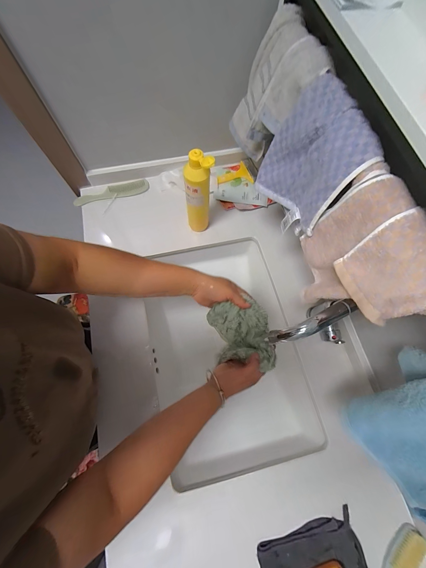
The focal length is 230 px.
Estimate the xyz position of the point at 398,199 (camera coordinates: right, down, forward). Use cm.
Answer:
(21.4, -9.8, 26.8)

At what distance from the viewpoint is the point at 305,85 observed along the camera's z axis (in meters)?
0.352

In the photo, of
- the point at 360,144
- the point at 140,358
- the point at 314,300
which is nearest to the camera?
the point at 360,144

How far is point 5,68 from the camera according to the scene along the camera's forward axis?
41.6cm

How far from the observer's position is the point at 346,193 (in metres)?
0.317

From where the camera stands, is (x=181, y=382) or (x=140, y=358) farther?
(x=181, y=382)

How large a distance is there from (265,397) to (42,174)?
2.688 feet

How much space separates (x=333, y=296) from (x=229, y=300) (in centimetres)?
18.4

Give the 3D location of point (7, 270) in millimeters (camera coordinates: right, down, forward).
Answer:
(-225, -15, 255)

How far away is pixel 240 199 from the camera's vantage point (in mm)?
680

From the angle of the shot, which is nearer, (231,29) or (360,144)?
(360,144)

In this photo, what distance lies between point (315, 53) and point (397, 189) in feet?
0.830

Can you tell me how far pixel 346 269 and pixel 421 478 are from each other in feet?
0.849

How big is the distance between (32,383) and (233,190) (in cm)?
63.7

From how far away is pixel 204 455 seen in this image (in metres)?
0.559

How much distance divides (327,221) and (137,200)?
0.536 meters

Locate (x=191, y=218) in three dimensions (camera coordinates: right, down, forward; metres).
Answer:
(-0.054, -0.168, 0.598)

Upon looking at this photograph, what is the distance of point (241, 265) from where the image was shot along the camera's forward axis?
71.3cm

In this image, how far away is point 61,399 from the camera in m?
0.303

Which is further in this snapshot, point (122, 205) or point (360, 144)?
point (122, 205)

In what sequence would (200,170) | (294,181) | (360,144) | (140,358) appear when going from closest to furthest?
(360,144), (294,181), (200,170), (140,358)

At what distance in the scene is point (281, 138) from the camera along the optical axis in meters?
0.397

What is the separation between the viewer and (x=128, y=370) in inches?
21.91
